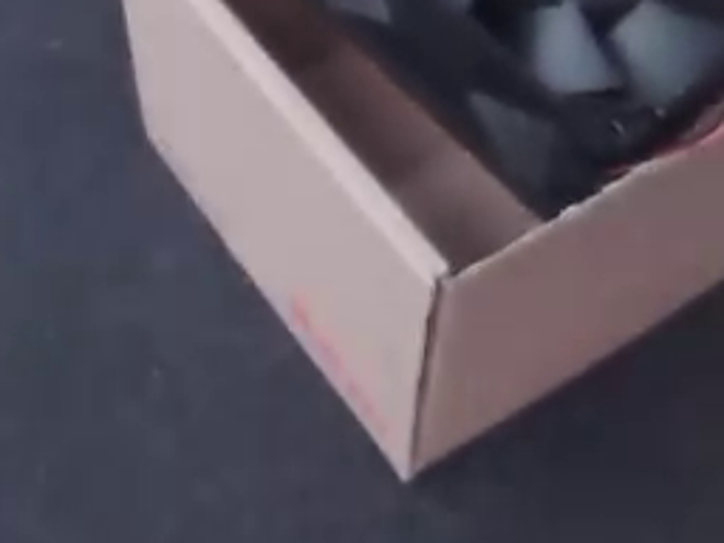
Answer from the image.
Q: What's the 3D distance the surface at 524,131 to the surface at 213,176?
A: 8.4 centimetres
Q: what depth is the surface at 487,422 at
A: 37.8 centimetres
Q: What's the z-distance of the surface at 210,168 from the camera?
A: 39.2 centimetres
